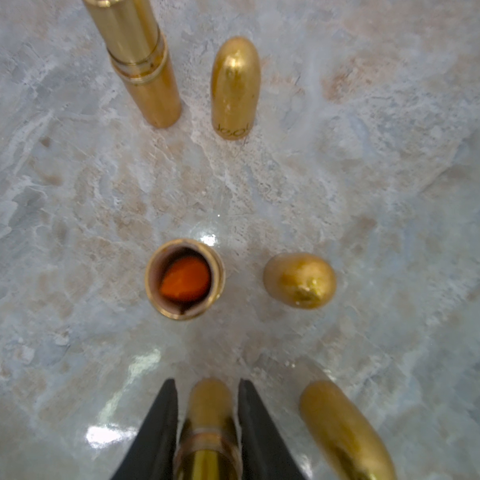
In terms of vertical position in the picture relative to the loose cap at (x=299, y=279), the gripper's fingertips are further down.
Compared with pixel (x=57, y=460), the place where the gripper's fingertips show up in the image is higher.
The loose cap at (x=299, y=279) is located 4.9 cm from the end effector's fingertips.
